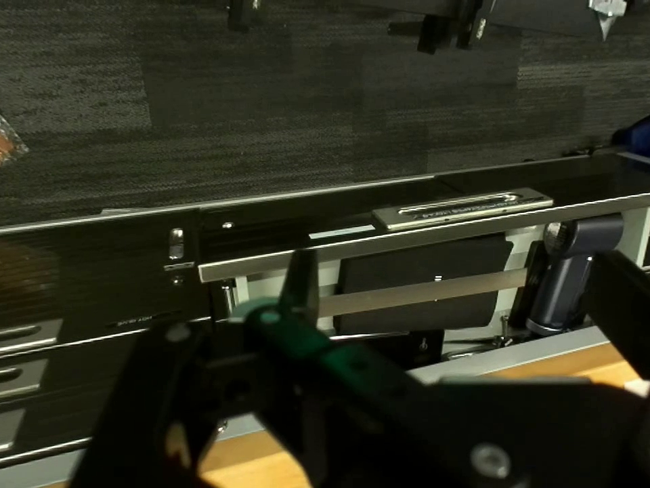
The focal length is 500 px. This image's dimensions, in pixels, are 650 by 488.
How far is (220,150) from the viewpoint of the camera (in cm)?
130.0

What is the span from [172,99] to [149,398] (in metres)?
1.251

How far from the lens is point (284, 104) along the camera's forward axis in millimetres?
1294

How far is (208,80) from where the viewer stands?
1.237 m

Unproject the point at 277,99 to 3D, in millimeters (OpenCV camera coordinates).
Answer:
(-119, -369, 1288)

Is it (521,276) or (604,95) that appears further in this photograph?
(604,95)

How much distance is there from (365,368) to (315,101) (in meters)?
1.285

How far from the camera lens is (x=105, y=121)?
1220 mm

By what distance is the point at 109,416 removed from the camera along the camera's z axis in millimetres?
86

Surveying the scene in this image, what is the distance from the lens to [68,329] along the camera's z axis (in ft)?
2.315

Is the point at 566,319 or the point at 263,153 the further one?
the point at 263,153

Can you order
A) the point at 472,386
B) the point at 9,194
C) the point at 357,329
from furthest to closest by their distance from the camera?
1. the point at 9,194
2. the point at 357,329
3. the point at 472,386

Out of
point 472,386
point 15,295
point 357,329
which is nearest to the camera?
point 472,386

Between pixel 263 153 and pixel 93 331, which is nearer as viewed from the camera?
pixel 93 331

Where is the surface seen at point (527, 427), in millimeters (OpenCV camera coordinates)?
(34, 30, 80)

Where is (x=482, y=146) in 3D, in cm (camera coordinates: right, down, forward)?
(47.2, -29.3, 145.7)

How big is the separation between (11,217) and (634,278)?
1390 mm

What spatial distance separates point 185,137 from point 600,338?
1033 millimetres

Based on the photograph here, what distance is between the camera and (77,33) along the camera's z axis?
114.6 centimetres

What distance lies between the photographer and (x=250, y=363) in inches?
4.43

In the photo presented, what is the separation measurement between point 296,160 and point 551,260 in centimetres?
84.5

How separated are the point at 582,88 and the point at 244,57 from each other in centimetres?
100.8

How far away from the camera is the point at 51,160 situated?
122.5 centimetres
